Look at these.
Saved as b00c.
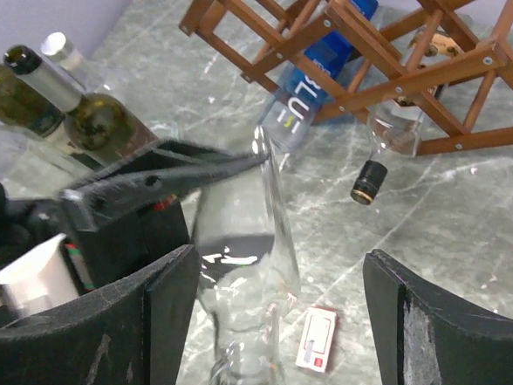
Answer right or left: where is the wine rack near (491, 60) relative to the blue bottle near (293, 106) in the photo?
right

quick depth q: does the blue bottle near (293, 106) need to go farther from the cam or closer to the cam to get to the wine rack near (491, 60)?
closer

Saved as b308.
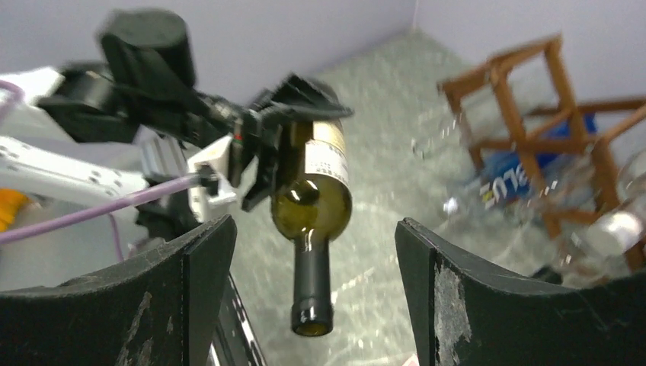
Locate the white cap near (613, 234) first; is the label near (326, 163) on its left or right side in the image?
left

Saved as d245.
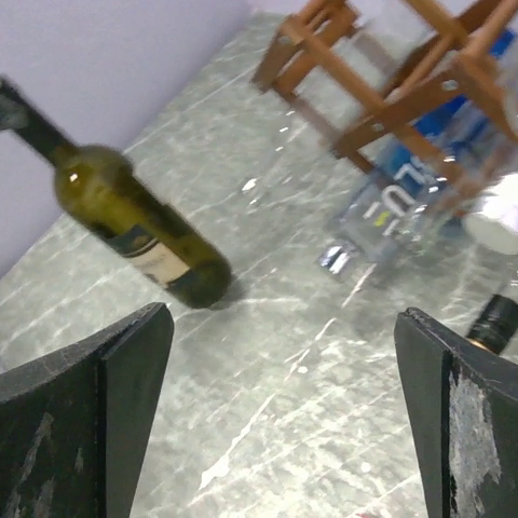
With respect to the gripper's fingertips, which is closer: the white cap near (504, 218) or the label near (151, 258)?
white cap

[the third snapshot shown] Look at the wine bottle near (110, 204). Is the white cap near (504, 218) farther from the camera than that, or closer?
closer

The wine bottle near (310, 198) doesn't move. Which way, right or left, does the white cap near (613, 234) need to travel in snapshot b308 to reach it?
left

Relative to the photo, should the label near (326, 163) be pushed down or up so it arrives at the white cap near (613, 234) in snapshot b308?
down

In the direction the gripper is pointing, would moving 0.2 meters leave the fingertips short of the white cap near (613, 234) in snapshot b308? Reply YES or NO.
NO.

